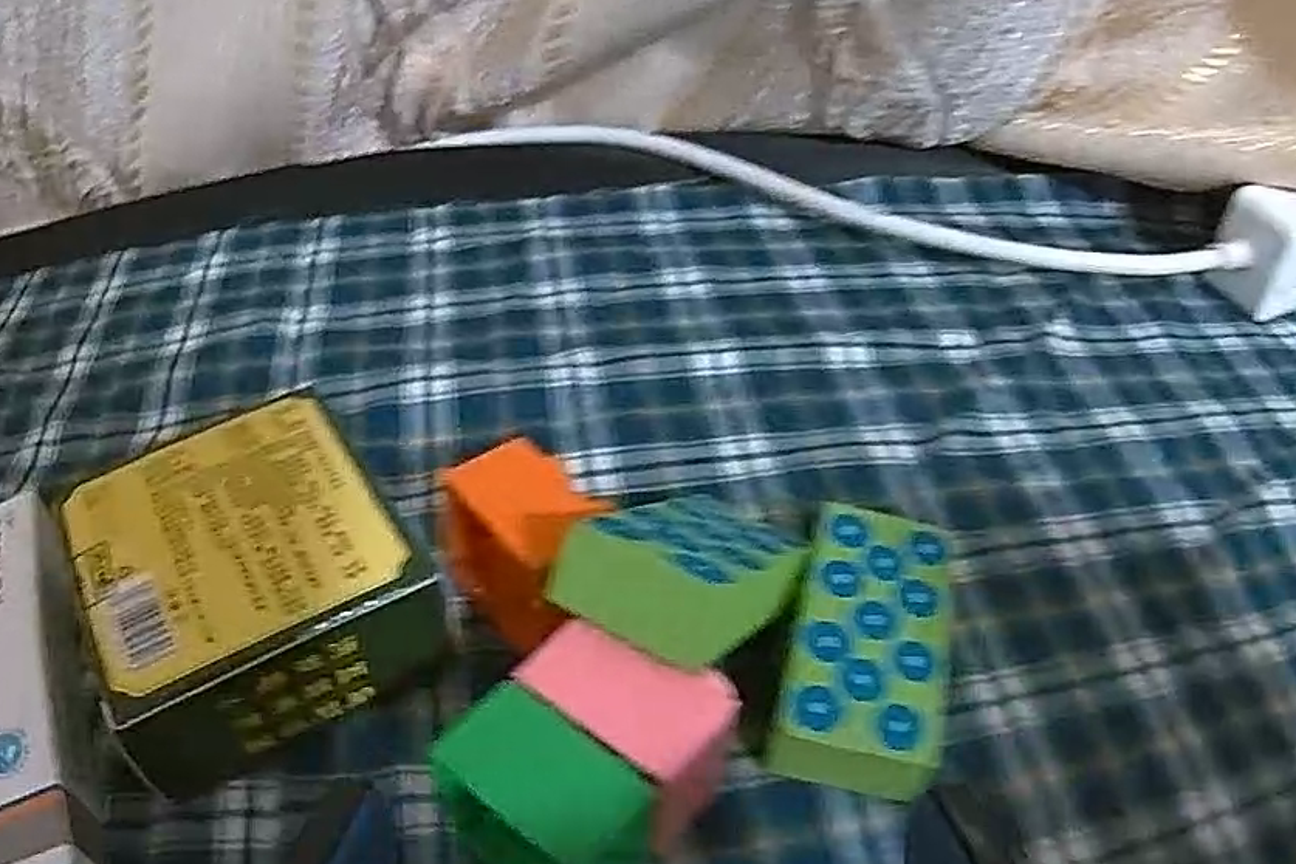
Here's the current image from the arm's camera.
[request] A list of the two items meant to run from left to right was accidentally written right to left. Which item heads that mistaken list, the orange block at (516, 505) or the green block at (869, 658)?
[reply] The green block
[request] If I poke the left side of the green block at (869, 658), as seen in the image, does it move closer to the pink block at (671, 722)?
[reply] No
